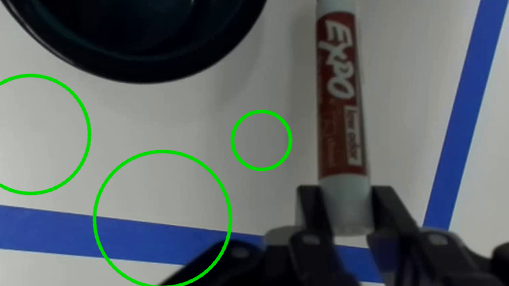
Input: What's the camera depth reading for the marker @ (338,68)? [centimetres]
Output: Approximately 18.7 centimetres.
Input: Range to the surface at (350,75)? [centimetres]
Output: I'd say 18.6 centimetres.
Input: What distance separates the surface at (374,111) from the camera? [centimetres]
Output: It's about 32.0 centimetres away.
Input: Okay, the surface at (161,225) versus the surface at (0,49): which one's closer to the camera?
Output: The surface at (0,49).
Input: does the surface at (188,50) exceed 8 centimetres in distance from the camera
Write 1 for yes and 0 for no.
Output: 1
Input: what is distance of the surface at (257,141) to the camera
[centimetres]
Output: It's roughly 29.5 centimetres from the lens.
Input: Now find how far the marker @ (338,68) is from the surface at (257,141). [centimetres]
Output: My estimate is 11.5 centimetres.
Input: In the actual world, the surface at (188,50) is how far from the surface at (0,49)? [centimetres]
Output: Somewhere around 11.5 centimetres.
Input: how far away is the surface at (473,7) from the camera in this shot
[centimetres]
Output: 33.3 centimetres or so.
